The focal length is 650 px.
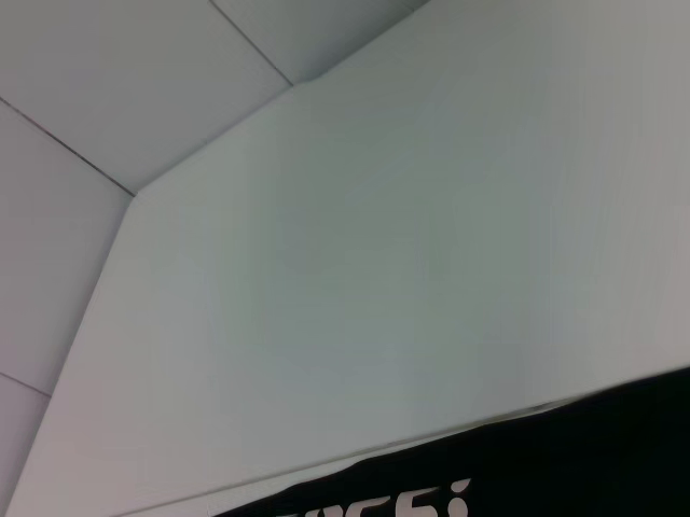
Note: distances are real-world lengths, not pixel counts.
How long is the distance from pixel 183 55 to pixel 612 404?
0.734m

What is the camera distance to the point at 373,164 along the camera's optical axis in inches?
26.61

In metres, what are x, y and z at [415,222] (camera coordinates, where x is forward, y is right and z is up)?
(0.576, 0.056, 0.034)

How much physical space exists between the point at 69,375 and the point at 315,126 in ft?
1.557

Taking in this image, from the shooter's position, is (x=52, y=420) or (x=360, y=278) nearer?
(x=360, y=278)

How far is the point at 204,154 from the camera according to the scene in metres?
1.015

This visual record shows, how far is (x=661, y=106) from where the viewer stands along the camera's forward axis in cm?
46.6

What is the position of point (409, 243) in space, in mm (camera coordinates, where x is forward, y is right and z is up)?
(566, 50, 14)

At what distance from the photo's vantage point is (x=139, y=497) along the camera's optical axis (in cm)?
62.6

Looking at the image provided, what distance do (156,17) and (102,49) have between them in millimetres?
102

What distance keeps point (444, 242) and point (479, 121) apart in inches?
5.23

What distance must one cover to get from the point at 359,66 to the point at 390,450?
0.524 meters

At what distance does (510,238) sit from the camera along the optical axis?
49.1 cm

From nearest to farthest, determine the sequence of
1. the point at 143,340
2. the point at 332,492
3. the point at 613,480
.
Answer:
1. the point at 613,480
2. the point at 332,492
3. the point at 143,340

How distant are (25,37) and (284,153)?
0.393 metres

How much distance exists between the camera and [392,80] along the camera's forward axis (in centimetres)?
74.7

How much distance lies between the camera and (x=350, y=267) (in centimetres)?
60.3

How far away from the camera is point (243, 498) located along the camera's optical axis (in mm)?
528

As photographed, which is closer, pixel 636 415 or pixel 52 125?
pixel 636 415

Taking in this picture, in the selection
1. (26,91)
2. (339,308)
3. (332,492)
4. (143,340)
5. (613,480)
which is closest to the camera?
(613,480)

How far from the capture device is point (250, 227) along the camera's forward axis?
2.564ft

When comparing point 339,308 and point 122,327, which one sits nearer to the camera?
point 339,308

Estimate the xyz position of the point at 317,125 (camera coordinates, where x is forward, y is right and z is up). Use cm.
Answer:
(81.1, -4.3, 16.8)
